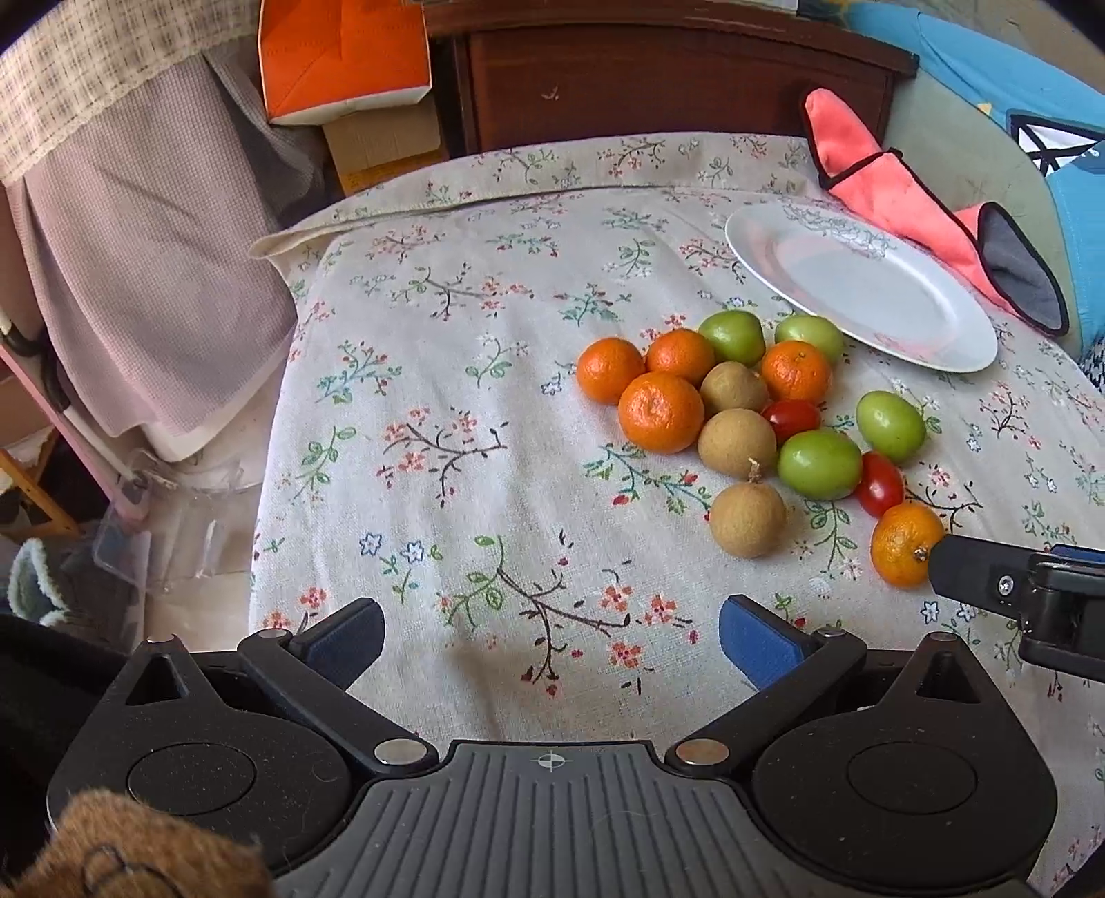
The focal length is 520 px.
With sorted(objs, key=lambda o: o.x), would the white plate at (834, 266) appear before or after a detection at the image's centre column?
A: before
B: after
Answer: B: after
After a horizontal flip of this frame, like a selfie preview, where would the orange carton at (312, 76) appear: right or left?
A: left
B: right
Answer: B: right
